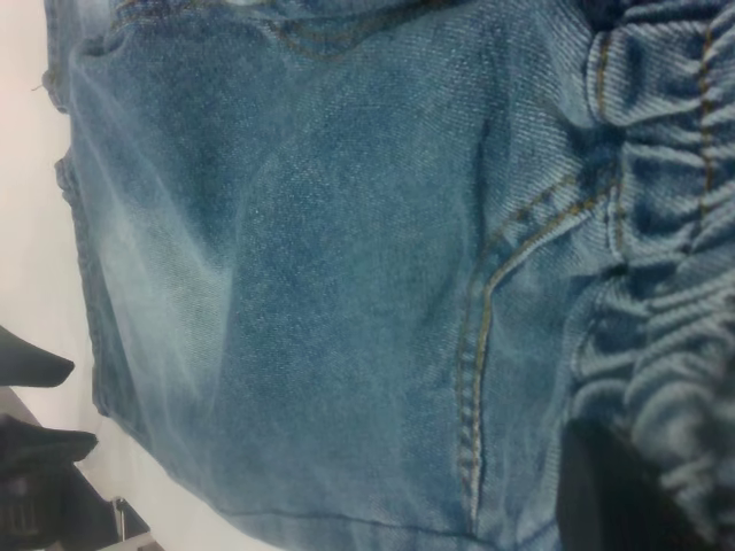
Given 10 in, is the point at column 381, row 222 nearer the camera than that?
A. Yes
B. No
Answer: A
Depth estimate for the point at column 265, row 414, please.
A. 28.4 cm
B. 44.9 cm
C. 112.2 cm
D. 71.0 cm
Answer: A
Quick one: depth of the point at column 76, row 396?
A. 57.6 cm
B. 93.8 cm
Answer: A
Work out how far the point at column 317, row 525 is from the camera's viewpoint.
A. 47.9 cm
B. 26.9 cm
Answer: B
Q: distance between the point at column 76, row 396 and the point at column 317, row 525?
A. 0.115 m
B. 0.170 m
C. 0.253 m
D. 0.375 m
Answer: D
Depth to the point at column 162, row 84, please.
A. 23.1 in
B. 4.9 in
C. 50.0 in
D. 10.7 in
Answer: D
